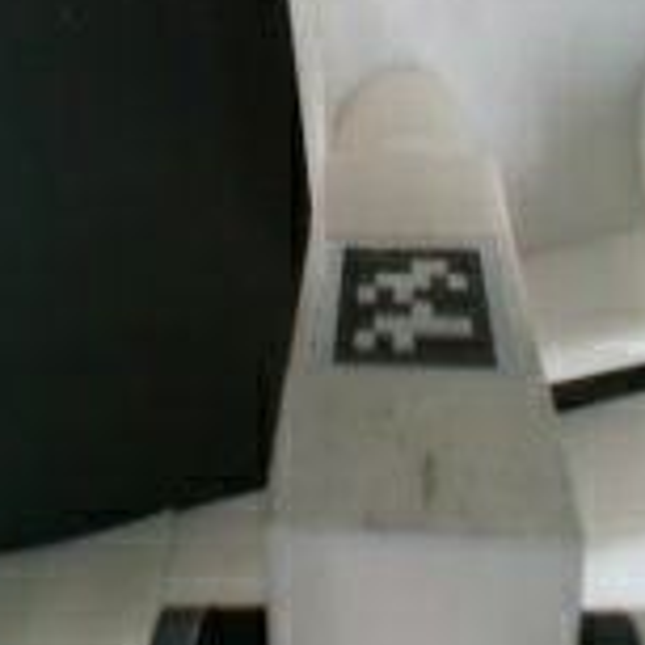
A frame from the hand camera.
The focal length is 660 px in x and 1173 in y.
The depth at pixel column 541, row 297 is 5.7 inches.
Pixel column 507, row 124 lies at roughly 5.7 inches from the camera.
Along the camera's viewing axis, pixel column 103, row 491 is 6.9 inches out.
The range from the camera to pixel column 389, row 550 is 2.6 inches.
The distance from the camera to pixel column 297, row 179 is 5.9 inches.
